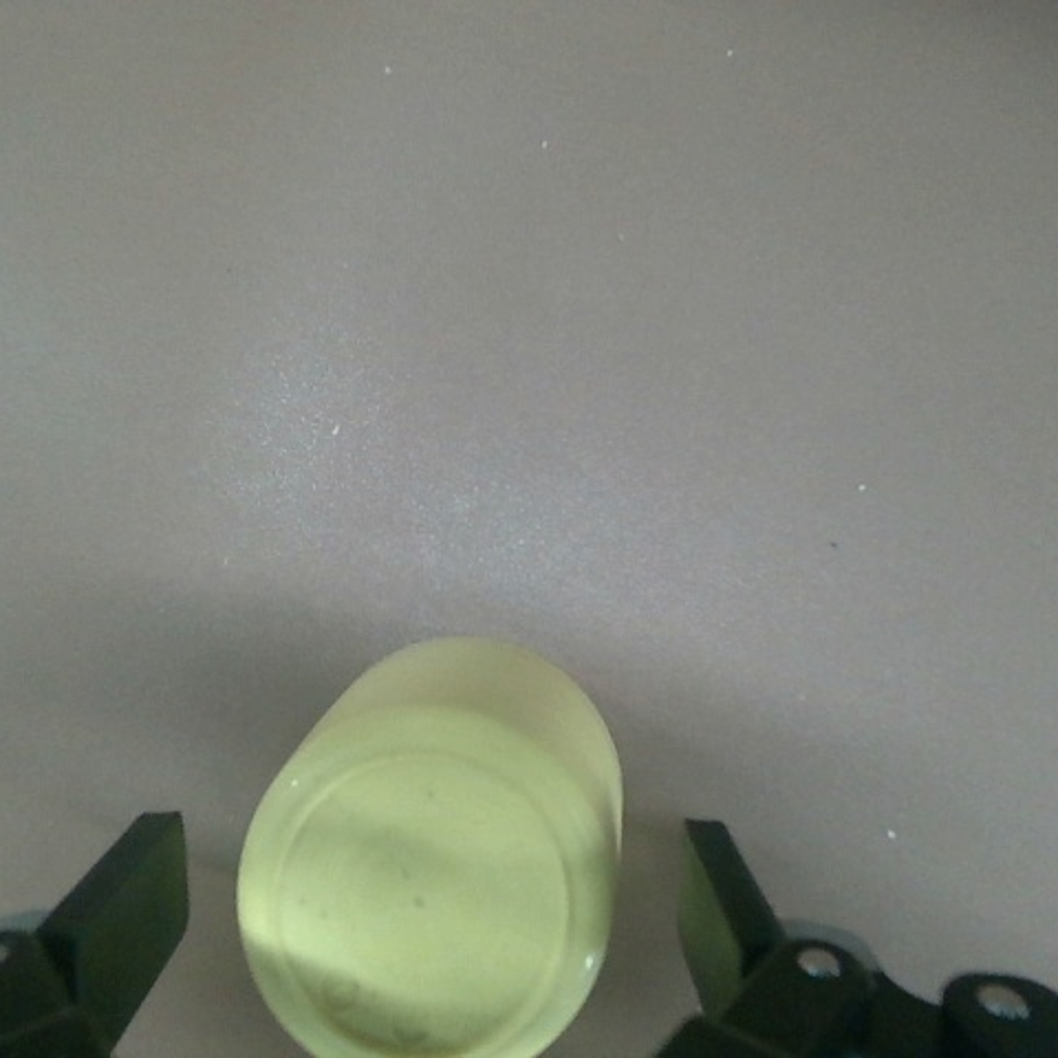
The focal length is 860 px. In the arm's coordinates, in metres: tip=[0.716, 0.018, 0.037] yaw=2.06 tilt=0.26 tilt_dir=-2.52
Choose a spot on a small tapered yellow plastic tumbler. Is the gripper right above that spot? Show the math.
Small tapered yellow plastic tumbler: pixel (430, 849)
Going straight down, the gripper lands at: (440, 842)
Offset right in the image ≈ 0.003 m
Offset up in the image ≈ 0.010 m
Image right, in the arm's axes = (cos(yaw), sin(yaw)) = (cos(2.06), sin(2.06)) = (-0.470, 0.883)
Image up, in the arm's axes = (-sin(yaw), cos(yaw)) = (-0.883, -0.470)
Move = offset right × image right + offset up × image up = 0.003 × (-0.470, 0.883) + 0.010 × (-0.883, -0.470) = (-0.010, -0.002) m
Target = tip + move = (0.716, 0.018) + (-0.010, -0.002) = (0.706, 0.016) m
Distance to move = √((-0.010)² + (-0.002)²) = 0.010 m
Lined up (within 0.02 m)? 0.010 < 0.02, so yes
